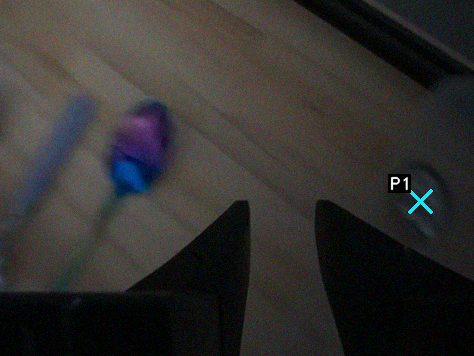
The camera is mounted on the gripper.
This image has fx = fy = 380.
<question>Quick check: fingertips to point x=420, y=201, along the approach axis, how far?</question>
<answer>4.9in</answer>
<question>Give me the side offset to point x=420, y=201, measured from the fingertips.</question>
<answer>right by 3.9in</answer>
